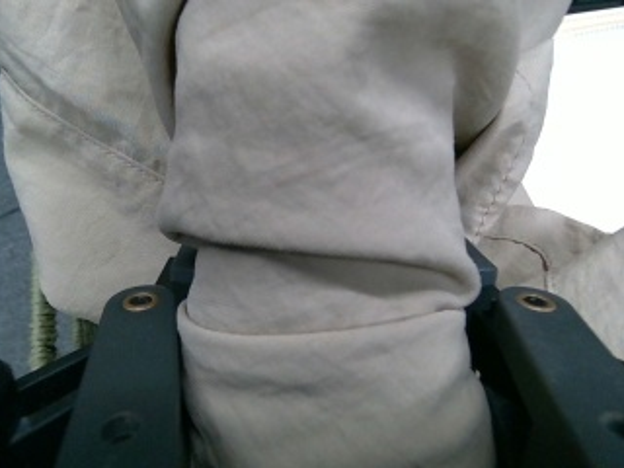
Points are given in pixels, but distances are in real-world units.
**Question:** For the log: distance between the spot at pixel (599, 90) and the spot at pixel (57, 414)?
**Answer:** 50cm.

**Question:** For the log: distance between the spot at pixel (591, 137) and the spot at pixel (94, 371)?
**Answer:** 46cm.

**Question:** For the log: distance between the spot at pixel (244, 156) and the spot at pixel (428, 86)?
**Answer:** 3cm.

